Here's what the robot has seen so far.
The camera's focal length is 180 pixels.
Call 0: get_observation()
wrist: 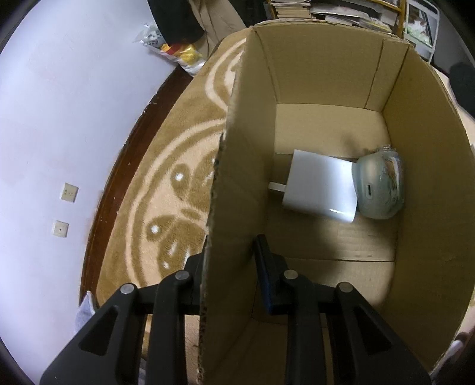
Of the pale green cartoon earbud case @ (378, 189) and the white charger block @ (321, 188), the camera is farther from the white charger block.
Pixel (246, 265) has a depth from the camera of 11 cm.
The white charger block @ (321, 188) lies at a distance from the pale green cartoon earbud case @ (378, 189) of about 5 cm.
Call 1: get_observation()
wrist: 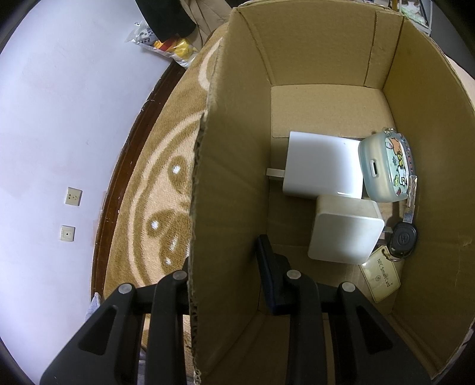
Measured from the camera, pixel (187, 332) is 16 cm away.
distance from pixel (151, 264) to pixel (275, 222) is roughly 17 cm
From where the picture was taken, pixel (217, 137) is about 7 cm away.
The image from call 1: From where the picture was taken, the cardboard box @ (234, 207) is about 9 cm away.
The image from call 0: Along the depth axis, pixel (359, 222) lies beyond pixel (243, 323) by 2 cm.
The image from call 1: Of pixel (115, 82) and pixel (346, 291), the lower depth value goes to pixel (346, 291).
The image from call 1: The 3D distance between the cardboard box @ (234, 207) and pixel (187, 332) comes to 18 cm.
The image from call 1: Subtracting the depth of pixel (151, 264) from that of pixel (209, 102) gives -14 cm.
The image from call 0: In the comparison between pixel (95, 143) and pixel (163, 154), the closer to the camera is pixel (163, 154).
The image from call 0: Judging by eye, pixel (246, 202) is 11 cm from the camera.
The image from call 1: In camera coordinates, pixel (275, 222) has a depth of 15 cm.
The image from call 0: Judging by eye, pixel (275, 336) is 13 cm from the camera.
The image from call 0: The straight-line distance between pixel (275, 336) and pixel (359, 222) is 13 cm.
